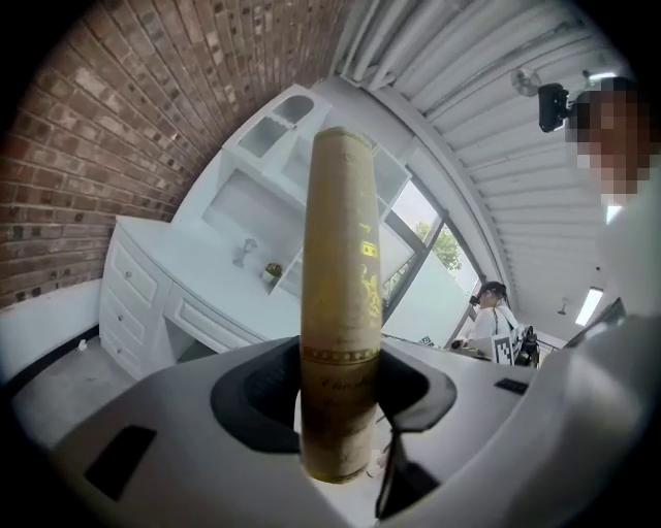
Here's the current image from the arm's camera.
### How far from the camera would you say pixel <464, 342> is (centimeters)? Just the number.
20.3

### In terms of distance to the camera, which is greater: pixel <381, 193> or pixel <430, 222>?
pixel <430, 222>

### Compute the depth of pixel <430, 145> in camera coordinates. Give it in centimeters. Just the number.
126.6

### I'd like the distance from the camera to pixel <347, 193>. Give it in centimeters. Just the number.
9.1

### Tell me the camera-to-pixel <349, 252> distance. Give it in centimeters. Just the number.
8.5

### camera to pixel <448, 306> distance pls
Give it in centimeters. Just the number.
214.5

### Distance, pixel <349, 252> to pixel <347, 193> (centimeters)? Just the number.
3.8

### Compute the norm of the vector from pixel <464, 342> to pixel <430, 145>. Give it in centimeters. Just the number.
192.8

